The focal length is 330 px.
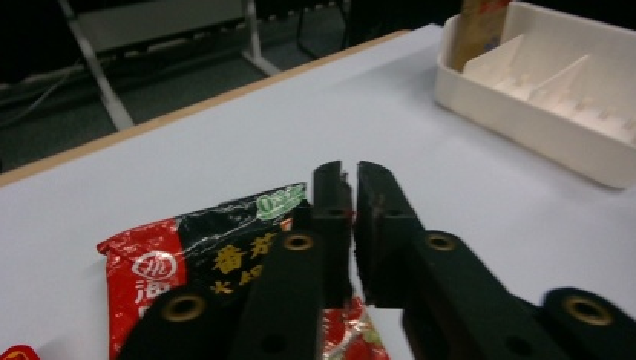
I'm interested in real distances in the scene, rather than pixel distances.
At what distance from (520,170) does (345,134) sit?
0.577 feet

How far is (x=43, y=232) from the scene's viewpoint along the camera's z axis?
26.1cm

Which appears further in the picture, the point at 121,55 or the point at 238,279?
the point at 121,55

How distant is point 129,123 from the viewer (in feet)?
4.582

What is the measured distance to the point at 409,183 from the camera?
0.307 m

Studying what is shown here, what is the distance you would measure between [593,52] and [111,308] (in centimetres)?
50.0

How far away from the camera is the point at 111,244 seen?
0.215 m

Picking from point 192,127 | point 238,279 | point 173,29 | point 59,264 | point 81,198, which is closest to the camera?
point 238,279

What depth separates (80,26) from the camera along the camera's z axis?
1.277m

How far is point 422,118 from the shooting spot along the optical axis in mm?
381

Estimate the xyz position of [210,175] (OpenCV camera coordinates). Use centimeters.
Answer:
(-10.0, -0.4, 31.1)

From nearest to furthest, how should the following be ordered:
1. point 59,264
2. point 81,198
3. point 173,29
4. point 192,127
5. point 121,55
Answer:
point 59,264 < point 81,198 < point 192,127 < point 173,29 < point 121,55

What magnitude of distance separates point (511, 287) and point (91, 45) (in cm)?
168.2

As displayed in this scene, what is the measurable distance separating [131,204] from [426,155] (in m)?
0.280

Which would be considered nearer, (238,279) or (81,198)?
(238,279)

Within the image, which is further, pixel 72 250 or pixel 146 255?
pixel 72 250

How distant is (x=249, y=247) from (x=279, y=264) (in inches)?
6.84

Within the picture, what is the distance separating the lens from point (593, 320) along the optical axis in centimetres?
5.1

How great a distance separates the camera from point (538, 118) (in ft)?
1.019

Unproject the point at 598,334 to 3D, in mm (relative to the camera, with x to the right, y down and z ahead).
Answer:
(41, 23, 48)

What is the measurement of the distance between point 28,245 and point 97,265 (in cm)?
6.2

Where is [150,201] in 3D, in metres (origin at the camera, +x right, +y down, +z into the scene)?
(-0.144, 0.019, 0.286)

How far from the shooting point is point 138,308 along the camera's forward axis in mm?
188
